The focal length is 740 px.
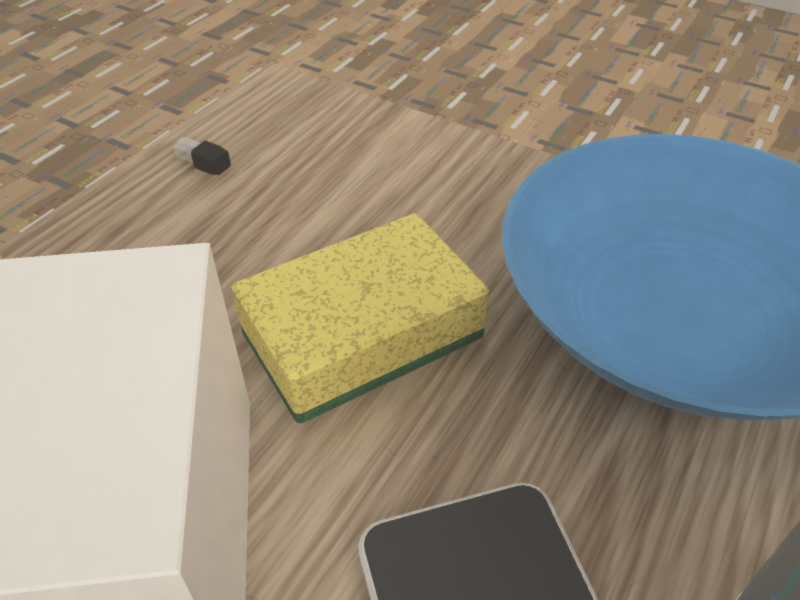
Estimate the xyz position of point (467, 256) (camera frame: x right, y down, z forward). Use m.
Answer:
(0.035, -0.023, 0.386)

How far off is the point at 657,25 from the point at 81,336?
199.4 cm

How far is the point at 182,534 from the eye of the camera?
7.02 inches

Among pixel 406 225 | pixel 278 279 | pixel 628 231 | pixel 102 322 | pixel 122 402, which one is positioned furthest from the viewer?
pixel 628 231

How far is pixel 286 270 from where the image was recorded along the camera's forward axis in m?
0.332

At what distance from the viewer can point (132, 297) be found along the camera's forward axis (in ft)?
0.765

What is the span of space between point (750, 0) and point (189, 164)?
6.615ft

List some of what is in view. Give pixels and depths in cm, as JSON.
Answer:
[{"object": "bowl", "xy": [668, 269], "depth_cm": 37.3}]

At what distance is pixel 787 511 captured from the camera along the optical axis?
0.934ft

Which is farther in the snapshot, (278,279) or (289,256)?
(289,256)

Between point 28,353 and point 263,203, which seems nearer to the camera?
point 28,353

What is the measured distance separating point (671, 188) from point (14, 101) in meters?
1.678

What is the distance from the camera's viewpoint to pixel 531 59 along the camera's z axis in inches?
70.58

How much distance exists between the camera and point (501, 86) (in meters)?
1.706

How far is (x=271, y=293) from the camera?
32.2 centimetres

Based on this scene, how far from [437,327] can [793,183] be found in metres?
0.198

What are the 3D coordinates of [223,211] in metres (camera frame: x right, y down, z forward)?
(-0.099, -0.050, 0.412)

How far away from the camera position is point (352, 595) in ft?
0.862
